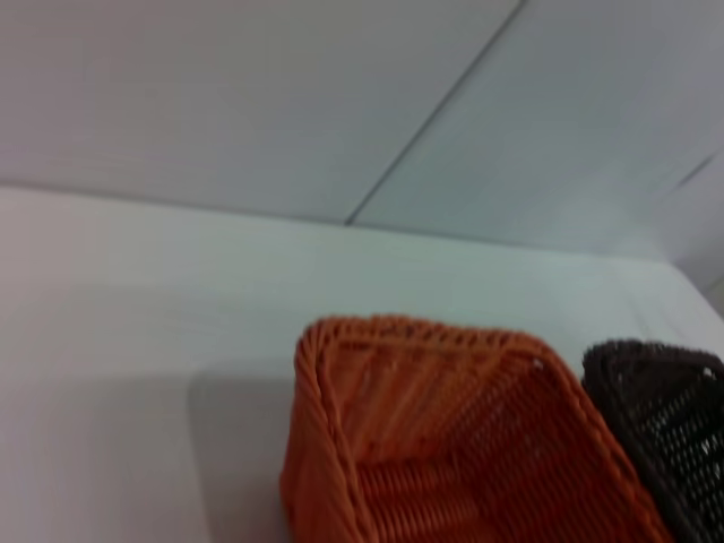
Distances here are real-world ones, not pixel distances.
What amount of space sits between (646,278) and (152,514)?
2.410ft

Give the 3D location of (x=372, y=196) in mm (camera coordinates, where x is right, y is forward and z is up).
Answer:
(15, 562, 64)

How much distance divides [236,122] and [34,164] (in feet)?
0.400

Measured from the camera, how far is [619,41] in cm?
51.7

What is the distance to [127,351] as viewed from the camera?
38.0cm

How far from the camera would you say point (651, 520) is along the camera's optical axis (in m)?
0.364

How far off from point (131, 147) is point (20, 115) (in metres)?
0.065

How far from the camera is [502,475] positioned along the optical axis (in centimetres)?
42.7

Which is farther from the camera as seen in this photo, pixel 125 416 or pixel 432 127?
pixel 432 127

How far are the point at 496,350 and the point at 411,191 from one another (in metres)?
0.218

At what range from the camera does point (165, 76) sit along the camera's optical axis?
393mm

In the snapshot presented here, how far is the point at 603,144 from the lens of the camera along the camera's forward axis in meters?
0.628

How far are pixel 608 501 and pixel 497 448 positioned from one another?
0.241ft

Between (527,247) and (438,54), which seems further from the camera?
(527,247)

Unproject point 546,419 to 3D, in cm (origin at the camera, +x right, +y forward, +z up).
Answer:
(11.4, 41.2, -8.6)

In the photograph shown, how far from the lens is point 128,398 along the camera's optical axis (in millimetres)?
361

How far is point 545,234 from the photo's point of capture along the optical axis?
2.406ft

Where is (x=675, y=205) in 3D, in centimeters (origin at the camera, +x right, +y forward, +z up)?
(36.7, 79.5, 7.9)

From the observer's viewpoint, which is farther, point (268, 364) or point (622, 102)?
point (622, 102)

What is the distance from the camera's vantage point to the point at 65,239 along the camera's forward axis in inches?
16.14

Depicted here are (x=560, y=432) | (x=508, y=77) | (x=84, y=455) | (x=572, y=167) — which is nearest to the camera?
(x=84, y=455)

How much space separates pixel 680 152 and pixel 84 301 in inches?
22.94

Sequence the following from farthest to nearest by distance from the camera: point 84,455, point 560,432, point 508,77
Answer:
point 508,77
point 560,432
point 84,455
